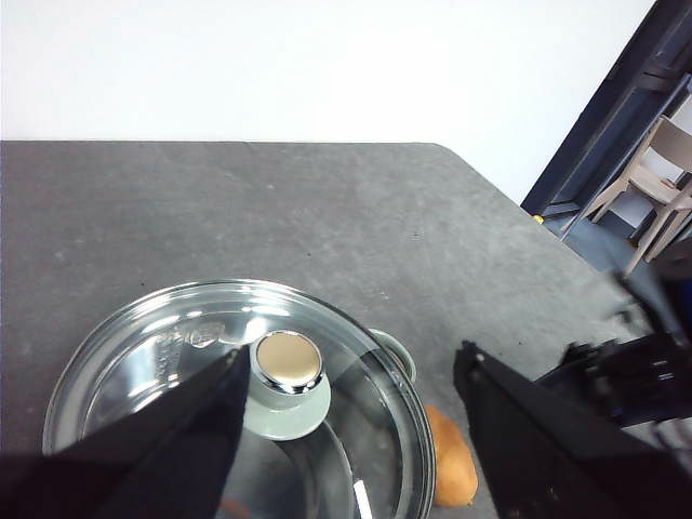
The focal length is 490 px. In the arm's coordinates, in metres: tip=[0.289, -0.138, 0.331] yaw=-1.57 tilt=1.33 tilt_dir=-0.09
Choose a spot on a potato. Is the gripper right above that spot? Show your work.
Potato: at (457, 480)
Spot straight below the gripper: below the picture
Error right in the picture ≈ 0.194 m
Error up in the picture ≈ 0.158 m
Picture right, in the arm's axes = (cos(yaw), sin(yaw)) = (cos(-1.57), sin(-1.57)) = (0.001, -1.000)
Picture up, in the arm's axes = (-sin(yaw), cos(yaw)) = (1.000, 0.001)
Move = error right × picture right + error up × picture up = 0.194 × (0.001, -1.000) + 0.158 × (1.000, 0.001) = (0.158, -0.194) m
Goal = tip + move = (0.289, -0.138) + (0.158, -0.194) = (0.447, -0.332) m
Length of the move = √(0.158² + (-0.194)²) = 0.250 m
Lined up (within 0.02 m)? 0.250 ≥ 0.02, so no
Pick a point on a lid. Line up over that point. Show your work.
Lid: at (337, 442)
Spot straight below the gripper: below the picture
Error right in the picture ≈ 0.073 m
Error up in the picture ≈ 0.157 m
Picture right, in the arm's axes = (cos(yaw), sin(yaw)) = (cos(-1.57), sin(-1.57)) = (0.001, -1.000)
Picture up, in the arm's axes = (-sin(yaw), cos(yaw)) = (1.000, 0.001)
Move = error right × picture right + error up × picture up = 0.073 × (0.001, -1.000) + 0.157 × (1.000, 0.001) = (0.157, -0.073) m
Goal = tip + move = (0.289, -0.138) + (0.157, -0.073) = (0.446, -0.211) m
Length of the move = √(0.157² + (-0.073)²) = 0.173 m
Lined up to begin with (within 0.02 m)? 0.173 ≥ 0.02, so no
